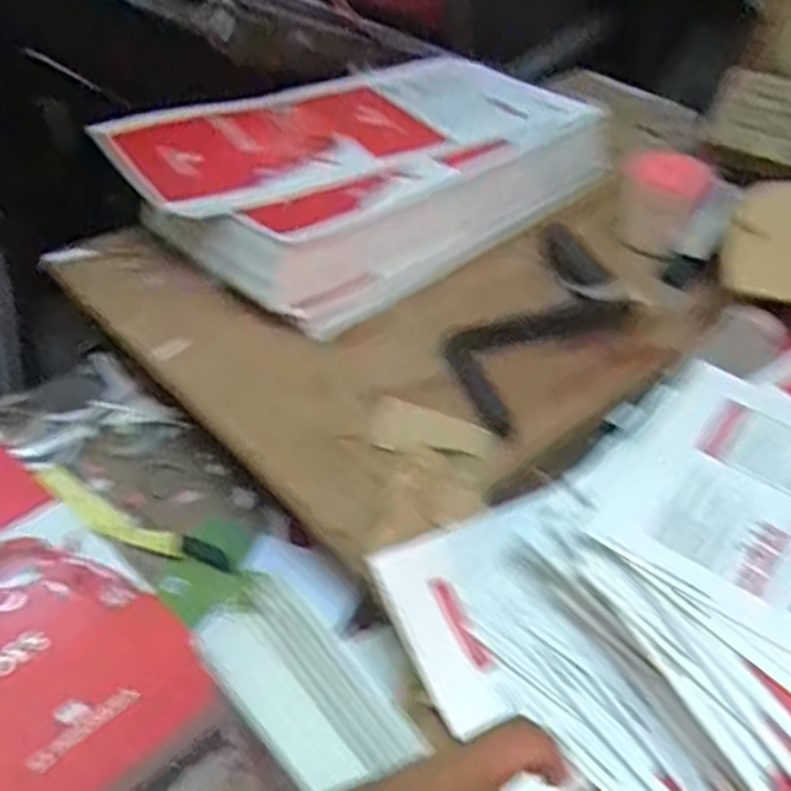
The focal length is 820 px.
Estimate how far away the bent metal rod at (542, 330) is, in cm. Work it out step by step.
Edge pixels: (468, 400), (604, 267)
Actual span ≈ 14.2 cm
Span in the image = √((604 − 468)² + (400 − 267)²) = 190 px
Distance = focal length × actual span / span in the image = 820 × 14.2 / 190 = 61.3 cm
